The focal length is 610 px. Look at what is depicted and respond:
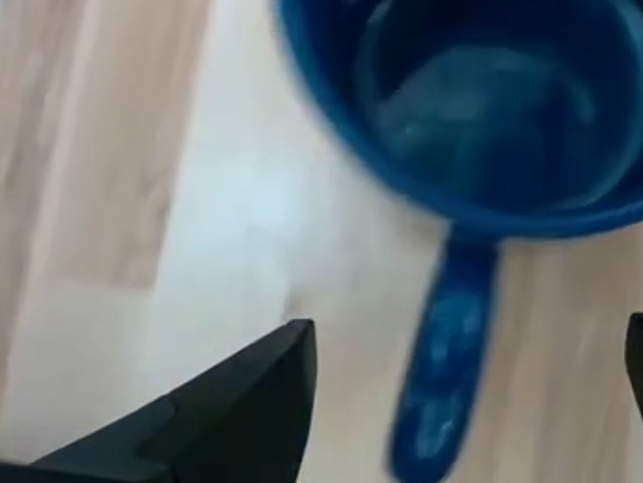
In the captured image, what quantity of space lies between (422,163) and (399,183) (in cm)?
8.3

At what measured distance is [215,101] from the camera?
0.205 meters

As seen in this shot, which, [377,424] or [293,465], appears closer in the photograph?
[293,465]

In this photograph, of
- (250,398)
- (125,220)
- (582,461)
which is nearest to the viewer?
(250,398)

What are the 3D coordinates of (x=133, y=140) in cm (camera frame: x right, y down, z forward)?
(-6.0, -3.3, 20.9)

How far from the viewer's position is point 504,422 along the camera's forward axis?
184 mm

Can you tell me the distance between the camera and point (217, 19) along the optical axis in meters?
0.207

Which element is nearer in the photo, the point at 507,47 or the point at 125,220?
the point at 507,47

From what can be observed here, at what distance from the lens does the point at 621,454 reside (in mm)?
177

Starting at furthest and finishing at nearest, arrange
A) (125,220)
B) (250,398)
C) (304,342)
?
(125,220)
(304,342)
(250,398)

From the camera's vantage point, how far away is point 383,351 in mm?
192

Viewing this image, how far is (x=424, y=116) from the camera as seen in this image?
0.191m

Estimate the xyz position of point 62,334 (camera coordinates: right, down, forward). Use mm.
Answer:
(-82, 30, 209)

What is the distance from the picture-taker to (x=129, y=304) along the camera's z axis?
0.677 feet

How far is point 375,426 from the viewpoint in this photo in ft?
0.626

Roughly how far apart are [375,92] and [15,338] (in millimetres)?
141

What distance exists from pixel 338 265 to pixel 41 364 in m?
0.101

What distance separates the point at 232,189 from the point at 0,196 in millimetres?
77

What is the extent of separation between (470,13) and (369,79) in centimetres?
3.9

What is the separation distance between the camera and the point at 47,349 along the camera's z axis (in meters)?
0.210

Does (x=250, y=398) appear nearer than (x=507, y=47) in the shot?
Yes

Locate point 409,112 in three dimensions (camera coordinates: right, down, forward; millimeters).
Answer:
(29, -41, 192)

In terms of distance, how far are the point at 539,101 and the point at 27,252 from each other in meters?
0.174
